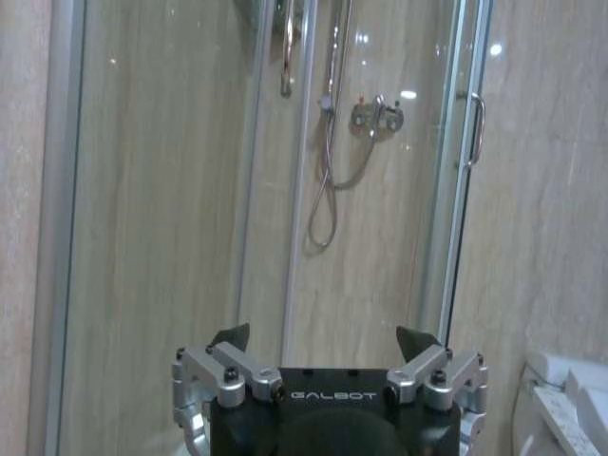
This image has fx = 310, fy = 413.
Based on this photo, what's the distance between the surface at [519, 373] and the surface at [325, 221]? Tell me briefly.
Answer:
Best guess: 0.870m.
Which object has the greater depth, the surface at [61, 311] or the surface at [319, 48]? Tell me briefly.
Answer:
The surface at [319, 48] is the farther one.
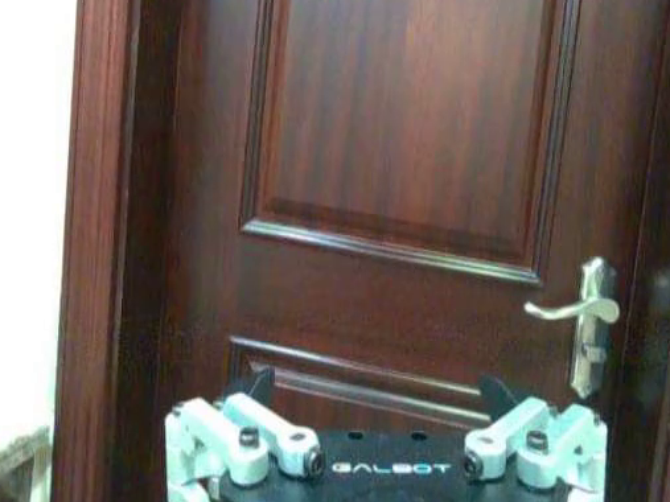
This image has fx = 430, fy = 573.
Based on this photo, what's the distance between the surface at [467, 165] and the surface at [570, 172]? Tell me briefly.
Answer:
Best guess: 0.136m.
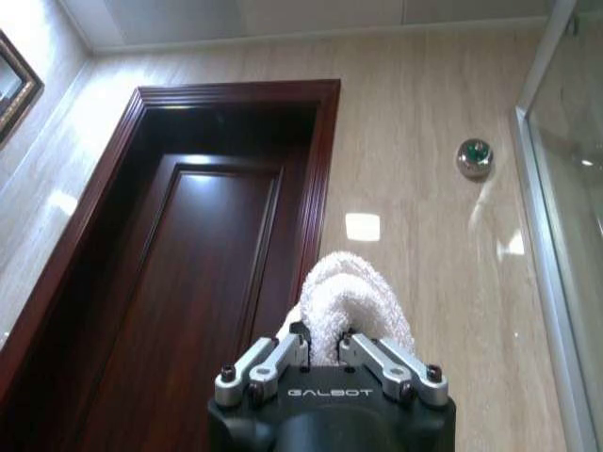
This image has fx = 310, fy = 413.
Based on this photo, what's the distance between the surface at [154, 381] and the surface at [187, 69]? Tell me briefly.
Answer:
Best guess: 0.940m.
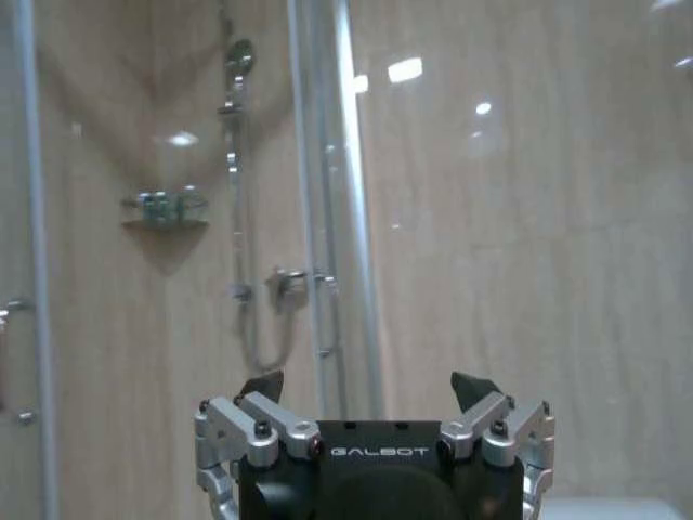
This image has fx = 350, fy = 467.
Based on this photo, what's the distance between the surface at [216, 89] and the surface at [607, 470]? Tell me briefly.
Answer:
Best guess: 1.712m.
